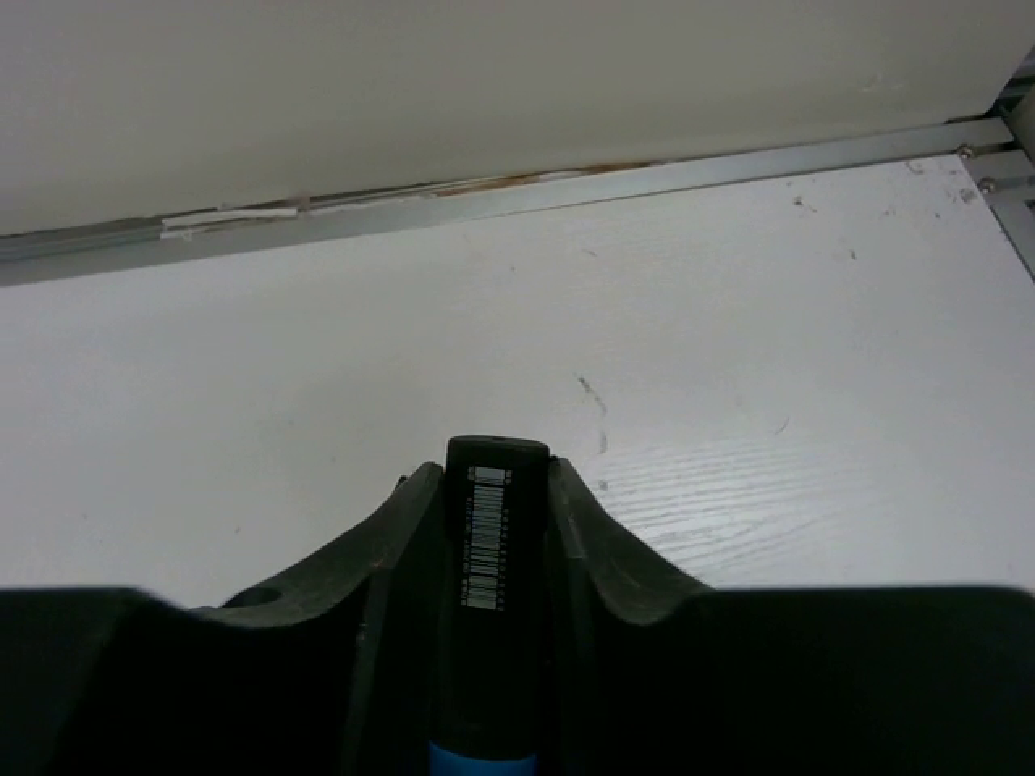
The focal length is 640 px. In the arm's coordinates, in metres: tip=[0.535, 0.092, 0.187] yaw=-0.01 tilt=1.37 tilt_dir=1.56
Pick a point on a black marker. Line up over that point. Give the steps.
Black marker: pixel (489, 534)
Going straight down, the gripper lands at: (498, 475)
Offset right in the picture ≈ -0.001 m
Offset up in the picture ≈ -0.017 m
Picture right, in the arm's axes = (cos(yaw), sin(yaw)) = (cos(-0.01), sin(-0.01)) = (1.000, -0.010)
Picture up, in the arm's axes = (-sin(yaw), cos(yaw)) = (0.010, 1.000)
Move = offset right × picture right + offset up × picture up = -0.001 × (1.000, -0.010) + (-0.017) × (0.010, 1.000) = (-0.001, -0.017) m
Target = tip + move = (0.535, 0.092) + (-0.001, -0.017) = (0.534, 0.075) m
Distance to move = √((-0.001)² + (-0.017)²) = 0.017 m
Lined up to begin with (within 0.02 m)? 0.017 < 0.02, so yes
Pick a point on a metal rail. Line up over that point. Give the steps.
Metal rail: pixel (566, 181)
Going straight down, the gripper lands at: (498, 475)
Offset right in the picture ≈ 0.031 m
Offset up in the picture ≈ 0.252 m
Picture right, in the arm's axes = (cos(yaw), sin(yaw)) = (cos(-0.01), sin(-0.01)) = (1.000, -0.010)
Picture up, in the arm's axes = (-sin(yaw), cos(yaw)) = (0.010, 1.000)
Move = offset right × picture right + offset up × picture up = 0.031 × (1.000, -0.010) + 0.252 × (0.010, 1.000) = (0.034, 0.252) m
Target = tip + move = (0.535, 0.092) + (0.034, 0.252) = (0.569, 0.344) m
Distance to move = √(0.034² + 0.252²) = 0.254 m
Lined up to begin with (within 0.02 m)? 0.254 ≥ 0.02, so no
